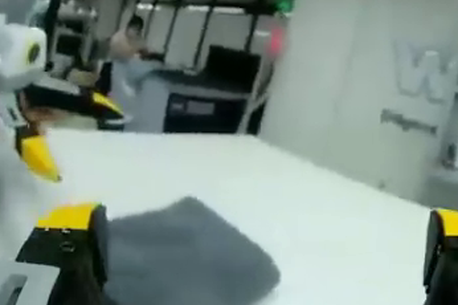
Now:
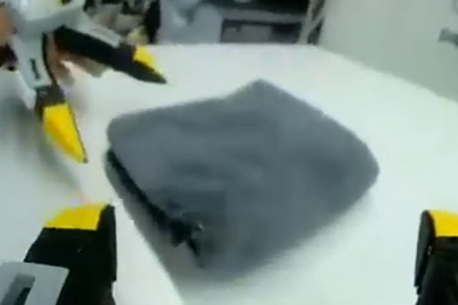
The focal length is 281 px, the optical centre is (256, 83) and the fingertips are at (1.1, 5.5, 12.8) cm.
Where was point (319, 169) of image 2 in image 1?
[228, 276]
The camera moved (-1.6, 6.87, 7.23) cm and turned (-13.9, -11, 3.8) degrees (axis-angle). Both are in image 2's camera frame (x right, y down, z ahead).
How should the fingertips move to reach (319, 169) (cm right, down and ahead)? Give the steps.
In image 1: (228, 276)
Lens distortion: too large to triangulate
Estimated depth: about 21.1 cm
Right of the camera: about 5.0 cm
Down from the camera: about 6.8 cm
Offset = (right, down, depth) - fingertips = (5.0, 6.8, 21.1) - (1.1, 5.5, 12.8) = (3.9, 1.3, 8.3) cm
Between the fingers? no
